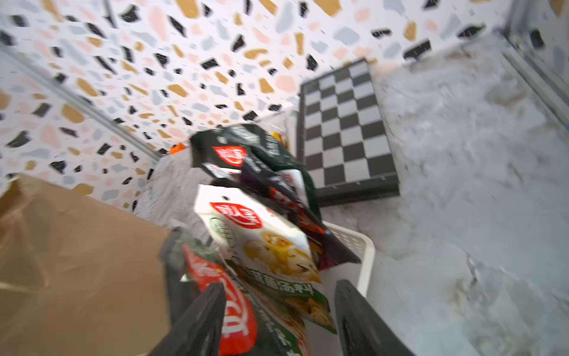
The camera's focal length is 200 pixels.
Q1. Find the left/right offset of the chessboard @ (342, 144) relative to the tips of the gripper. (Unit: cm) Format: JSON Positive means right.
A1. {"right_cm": 12.2}

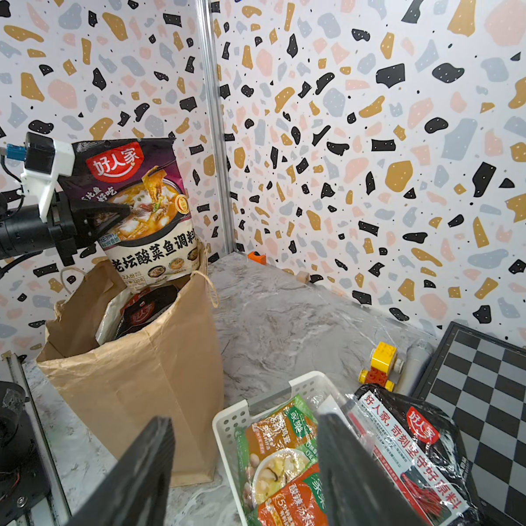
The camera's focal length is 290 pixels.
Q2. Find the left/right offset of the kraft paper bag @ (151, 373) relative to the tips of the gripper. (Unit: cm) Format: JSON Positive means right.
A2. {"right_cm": -11.7}

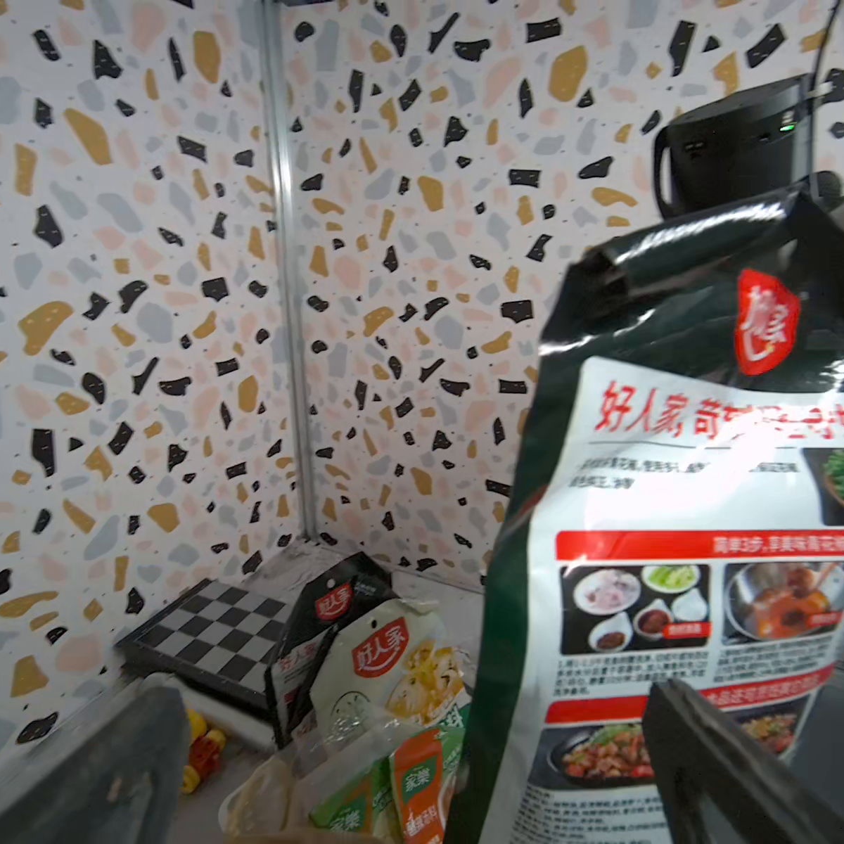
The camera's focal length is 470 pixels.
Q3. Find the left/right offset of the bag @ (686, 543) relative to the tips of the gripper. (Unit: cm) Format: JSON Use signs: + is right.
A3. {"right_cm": 7.4}

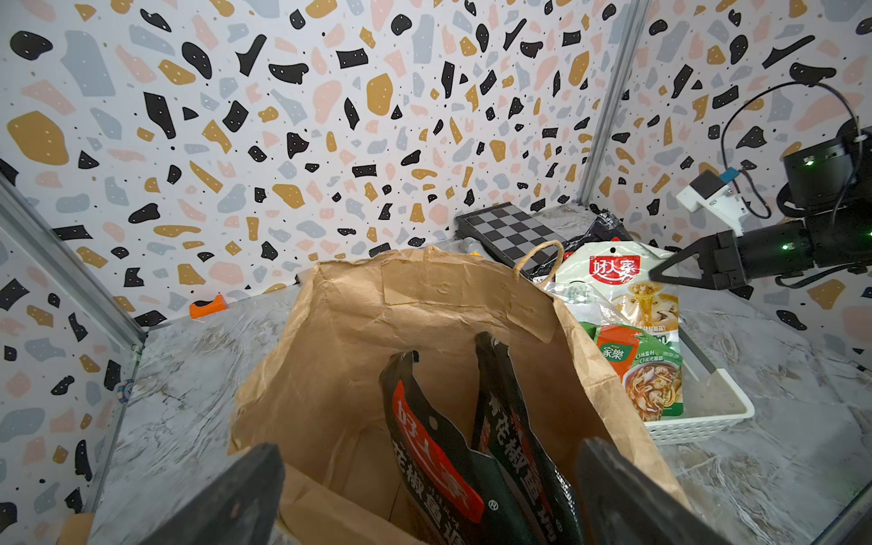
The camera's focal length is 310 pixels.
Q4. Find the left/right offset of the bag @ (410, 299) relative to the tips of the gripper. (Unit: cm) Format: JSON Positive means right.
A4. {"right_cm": -1.8}

